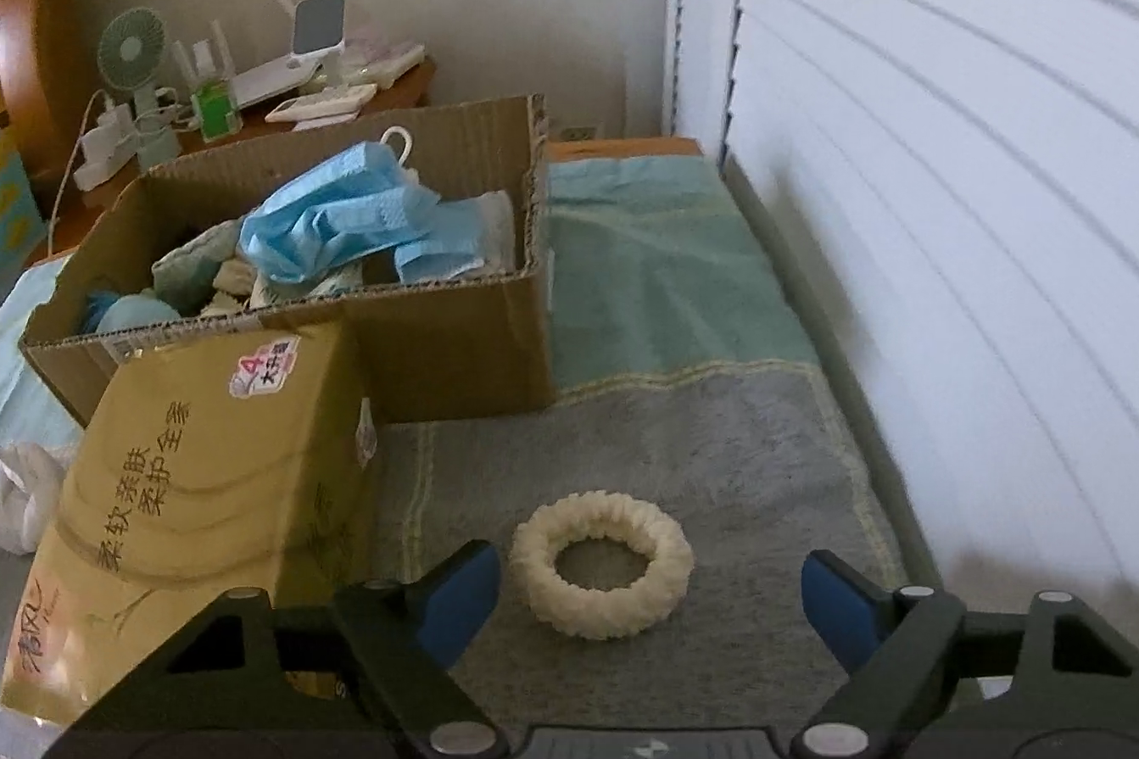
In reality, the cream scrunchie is 44 mm wide.
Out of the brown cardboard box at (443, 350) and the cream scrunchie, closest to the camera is the cream scrunchie.
